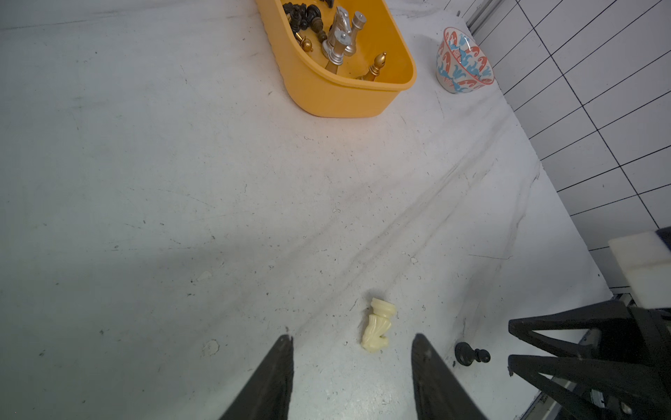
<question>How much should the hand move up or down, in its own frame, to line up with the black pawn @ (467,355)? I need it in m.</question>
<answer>0.14 m down</answer>
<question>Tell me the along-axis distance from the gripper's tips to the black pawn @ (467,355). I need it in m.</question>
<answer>About 0.09 m</answer>
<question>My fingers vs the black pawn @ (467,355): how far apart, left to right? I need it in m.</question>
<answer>0.12 m to the right</answer>
